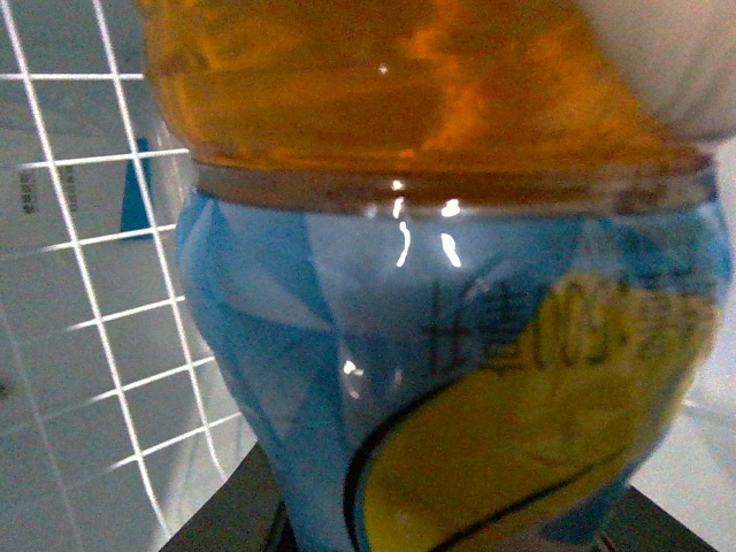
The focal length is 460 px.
The spot at pixel column 246, row 466 lies at roughly 3.0 inches from the camera.
The spot at pixel column 645, row 512 lies at roughly 2.7 inches from the camera.
The z-distance from the camera to the spot at pixel column 215, row 496 is 2.8 inches.
From the spot at pixel column 246, row 466 to the spot at pixel column 645, row 512 it is 2.5 inches.
